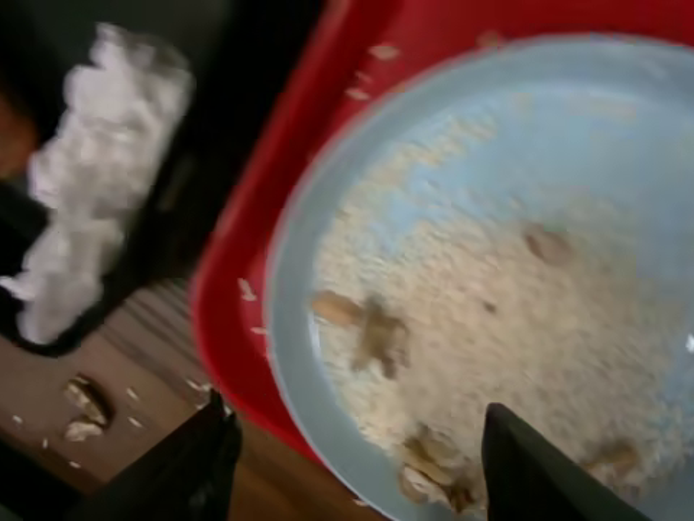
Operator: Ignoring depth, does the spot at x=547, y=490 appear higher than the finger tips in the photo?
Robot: no
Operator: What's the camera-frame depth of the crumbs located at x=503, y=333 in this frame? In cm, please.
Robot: 16.4
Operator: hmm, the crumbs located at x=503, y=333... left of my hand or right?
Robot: right
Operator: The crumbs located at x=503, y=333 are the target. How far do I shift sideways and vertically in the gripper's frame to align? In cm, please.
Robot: 5.1 right, 2.2 down
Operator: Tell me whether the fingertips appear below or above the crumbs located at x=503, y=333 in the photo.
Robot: below
